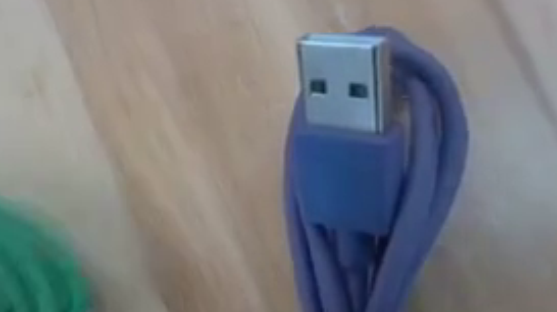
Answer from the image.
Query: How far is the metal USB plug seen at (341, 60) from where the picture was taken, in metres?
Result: 0.095 metres
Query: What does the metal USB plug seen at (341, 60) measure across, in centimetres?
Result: 1.3 centimetres
